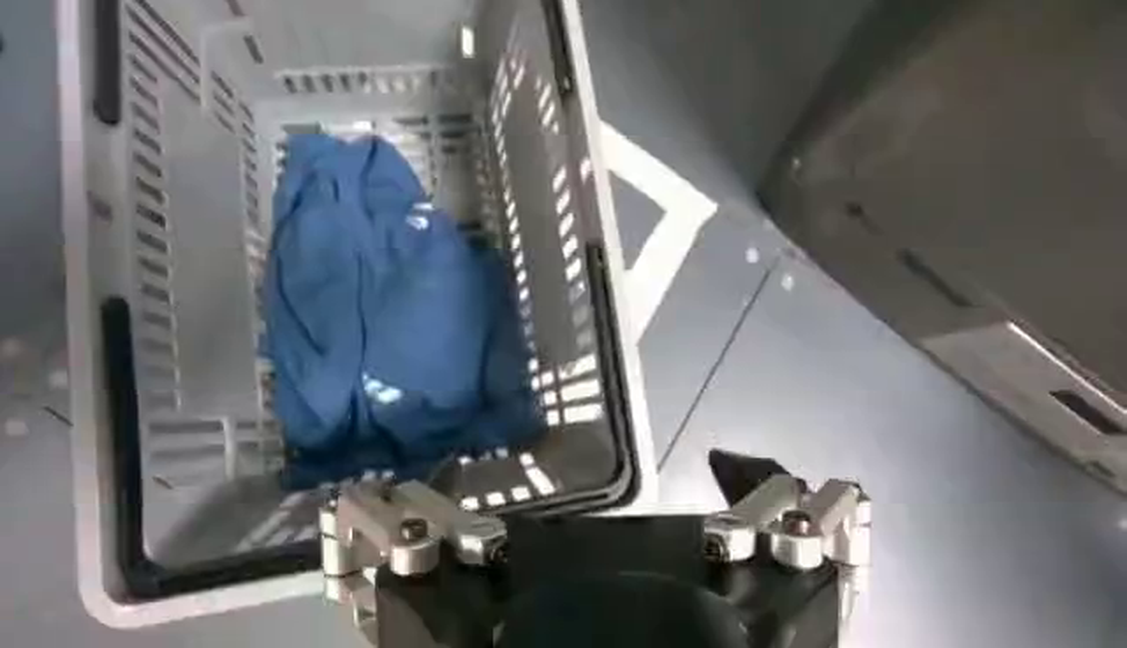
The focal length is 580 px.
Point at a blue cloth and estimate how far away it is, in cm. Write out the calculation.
Pixel: (397, 354)
Edge pixels: (267, 321), (506, 276)
Apparent size = sqrt((506 - 267)^2 + (321 - 276)^2) = 243 px
True size ≈ 21.4 cm
Distance = focal length * true size / apparent size = 580 * 21.4 / 243 = 51.1 cm
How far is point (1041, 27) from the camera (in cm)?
34.6
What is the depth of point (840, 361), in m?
0.618
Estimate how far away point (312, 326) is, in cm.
49.5
